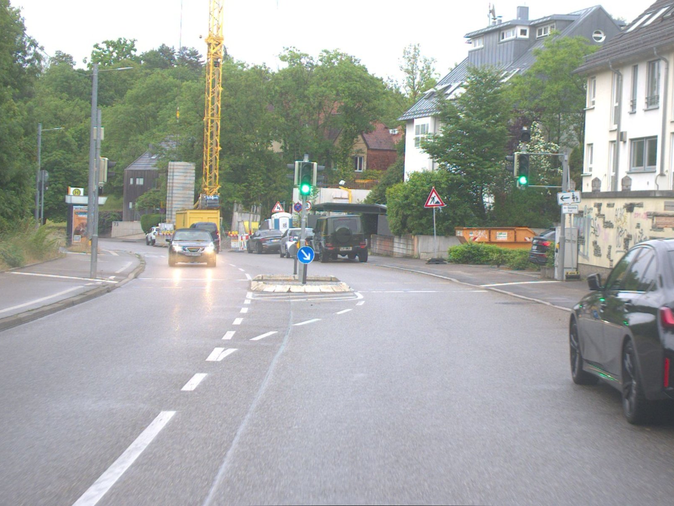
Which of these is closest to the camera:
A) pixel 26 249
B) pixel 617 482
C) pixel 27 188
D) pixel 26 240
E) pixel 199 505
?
pixel 199 505

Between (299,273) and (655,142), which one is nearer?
(299,273)

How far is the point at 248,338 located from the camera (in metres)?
19.3

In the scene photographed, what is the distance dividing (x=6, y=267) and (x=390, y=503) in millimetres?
28423

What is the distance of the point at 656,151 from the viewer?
53.9 metres

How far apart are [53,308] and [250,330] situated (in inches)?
178

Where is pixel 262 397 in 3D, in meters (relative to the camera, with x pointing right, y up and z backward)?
(-0.66, -1.28, -12.81)

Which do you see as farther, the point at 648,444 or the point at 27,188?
the point at 27,188

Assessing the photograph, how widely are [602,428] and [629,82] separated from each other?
48.5 metres

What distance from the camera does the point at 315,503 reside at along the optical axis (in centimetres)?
799

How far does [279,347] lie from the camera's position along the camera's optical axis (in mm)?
17898

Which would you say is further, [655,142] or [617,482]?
[655,142]

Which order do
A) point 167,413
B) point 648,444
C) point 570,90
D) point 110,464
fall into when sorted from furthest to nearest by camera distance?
point 570,90 > point 167,413 > point 648,444 > point 110,464

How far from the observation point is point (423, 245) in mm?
65225

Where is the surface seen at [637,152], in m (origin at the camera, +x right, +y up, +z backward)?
(11.71, 3.91, -56.12)

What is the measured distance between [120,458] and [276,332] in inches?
428

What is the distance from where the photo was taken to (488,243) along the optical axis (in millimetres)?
56010

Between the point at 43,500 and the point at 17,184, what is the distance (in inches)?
1836

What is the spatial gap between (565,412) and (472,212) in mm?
52146

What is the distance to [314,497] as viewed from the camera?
817 cm

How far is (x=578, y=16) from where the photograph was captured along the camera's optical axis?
78.3 metres

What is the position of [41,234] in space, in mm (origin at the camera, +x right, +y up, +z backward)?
(-9674, 591, -47454)

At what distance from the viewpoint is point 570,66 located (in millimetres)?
70217
